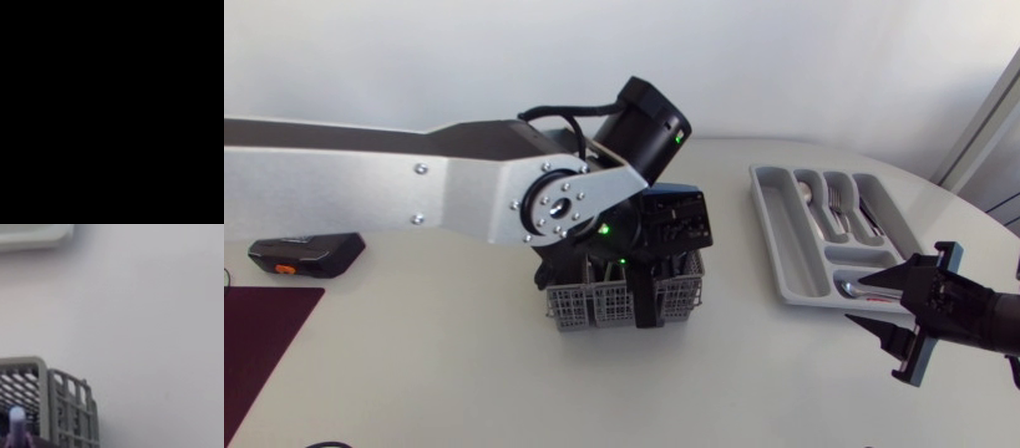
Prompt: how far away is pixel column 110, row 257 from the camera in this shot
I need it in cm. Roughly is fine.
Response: About 32 cm.

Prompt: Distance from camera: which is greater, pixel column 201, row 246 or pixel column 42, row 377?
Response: Pixel column 201, row 246.

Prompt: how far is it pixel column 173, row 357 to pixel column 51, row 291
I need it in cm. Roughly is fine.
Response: About 13 cm.

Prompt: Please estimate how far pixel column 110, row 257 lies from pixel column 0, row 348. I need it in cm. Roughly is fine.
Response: About 13 cm.

